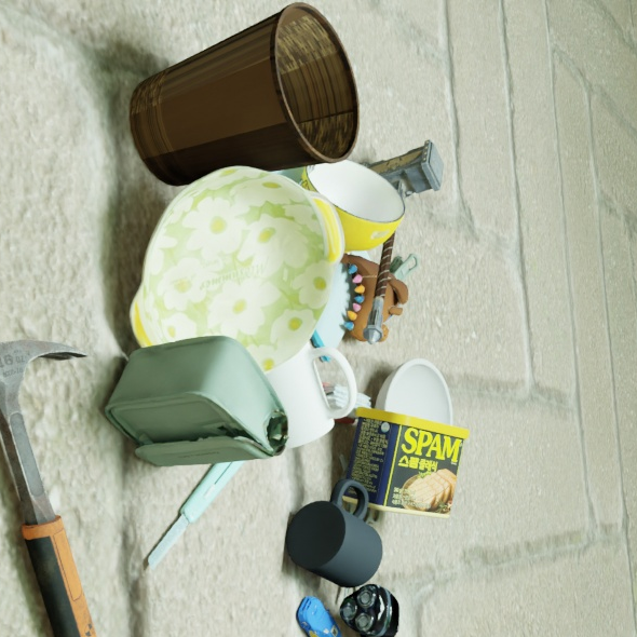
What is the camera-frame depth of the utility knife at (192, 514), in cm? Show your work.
Edges: (232, 461), (145, 566)
True span parallel to the image plane ≈ 12.1 cm
Apparent span = √((232 − 145)² + (566 − 461)²) = 136 px
Focal length ≈ 990 px
Depth = focal length × true span / apparent span = 990 × 12.1 / 136 = 88.1 cm
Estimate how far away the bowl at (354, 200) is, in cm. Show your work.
Edges: (325, 164), (378, 247)
True span parallel to the image plane ≈ 10.7 cm
Apparent span = √((378 − 325)² + (247 − 164)²) = 98 px
Depth = focal length × true span / apparent span = 990 × 10.7 / 98 = 108.1 cm
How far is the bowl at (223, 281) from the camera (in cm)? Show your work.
Edges: (244, 166), (198, 338)
True span parallel to the image plane ≈ 15.8 cm
Apparent span = √((244 − 198)² + (338 − 166)²) = 178 px
Depth = focal length × true span / apparent span = 990 × 15.8 / 178 = 87.9 cm
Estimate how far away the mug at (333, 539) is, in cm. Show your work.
Edges: (343, 478), (343, 587)
True span parallel to the image plane ≈ 11.2 cm
Apparent span = 587 − 478 = 109 px
Depth = focal length × true span / apparent span = 990 × 11.2 / 109 = 101.7 cm
